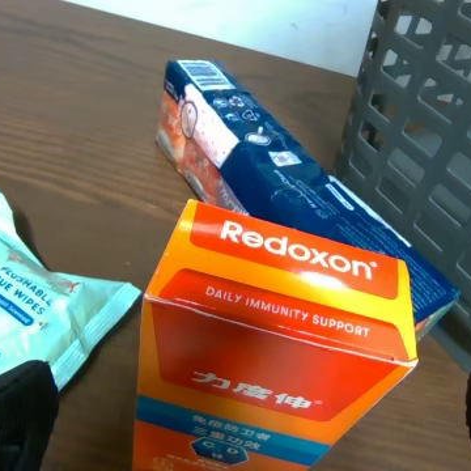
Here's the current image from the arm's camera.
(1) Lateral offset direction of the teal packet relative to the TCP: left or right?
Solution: left
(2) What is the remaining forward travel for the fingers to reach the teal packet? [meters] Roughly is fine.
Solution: 0.09 m
